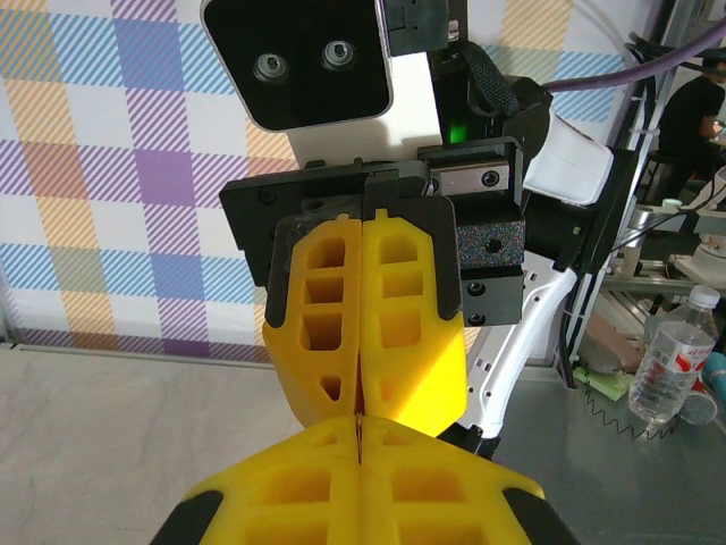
distance from camera to the spot at x=362, y=262 (centimeters):
12
the spot at x=48, y=468 range from camera (centimeters):
56
camera-to-spot at x=402, y=447 distance (centimeters):
8
